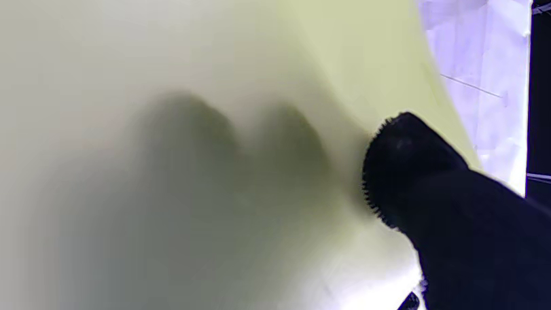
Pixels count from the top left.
the surface at column 513, row 34 depth (millimetres) = 743
closest to lens, the surface at column 526, row 64 or the surface at column 438, row 22 = surface at column 438, row 22
the surface at column 445, row 51 depth from viewpoint (millimetres) = 659
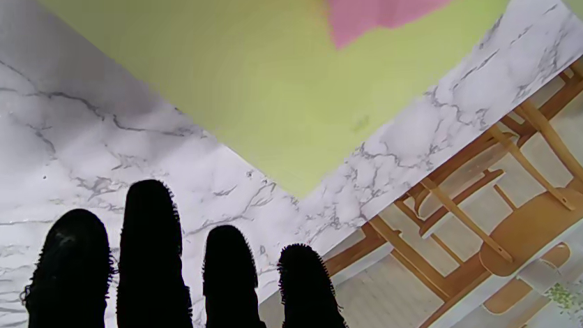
the surface at column 461, row 172 depth (millimetres) = 595
closest to lens, the surface at column 466, row 125 or the surface at column 300, row 215 = surface at column 300, row 215
the surface at column 332, row 223 depth from viewpoint (millimetres) = 403
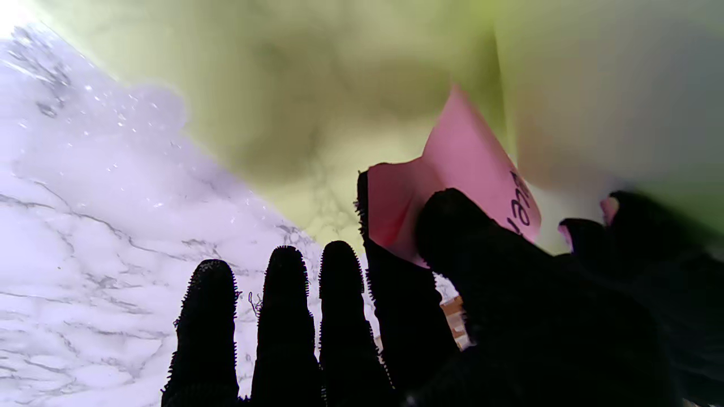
the surface at column 302, row 133 depth (millimetres) = 207
the surface at column 100, row 210 depth from viewpoint (millimetres) = 181
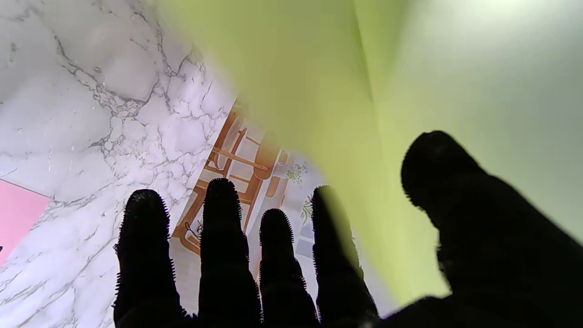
the surface at column 197, row 239 depth (millimetres) = 567
the surface at column 68, row 107 depth from viewpoint (millimetres) = 181
